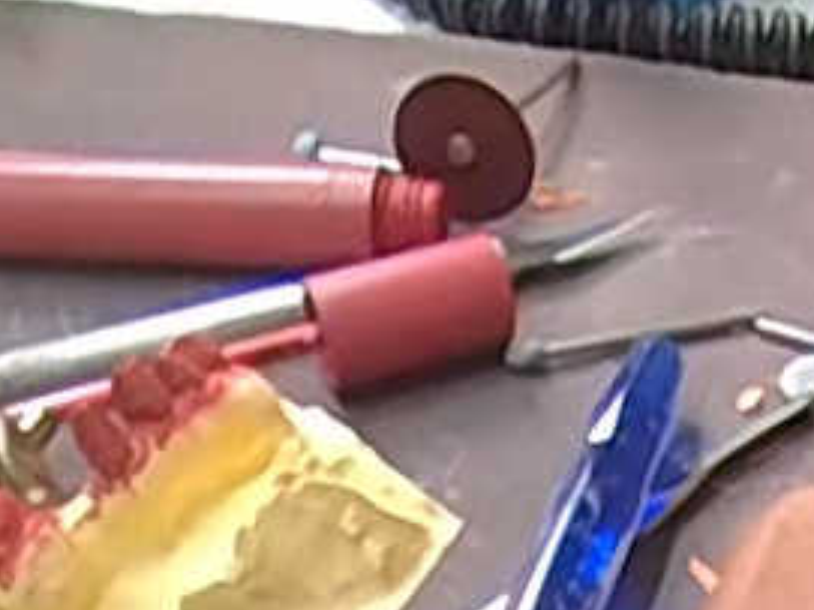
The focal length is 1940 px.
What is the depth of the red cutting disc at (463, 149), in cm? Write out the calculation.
Endpoints: (463, 73), (463, 225)
True size ≈ 2.5 cm
Apparent size = 225 − 73 = 152 px
Depth = focal length × true size / apparent size = 1940 × 2.5 / 152 = 31.9 cm
